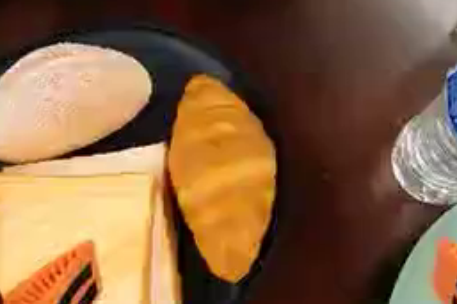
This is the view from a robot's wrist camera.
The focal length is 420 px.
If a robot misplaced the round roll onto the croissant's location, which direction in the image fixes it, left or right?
left
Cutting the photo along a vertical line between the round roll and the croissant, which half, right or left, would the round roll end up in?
left
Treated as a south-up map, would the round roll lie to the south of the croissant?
yes
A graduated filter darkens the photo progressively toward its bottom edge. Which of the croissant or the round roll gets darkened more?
the croissant
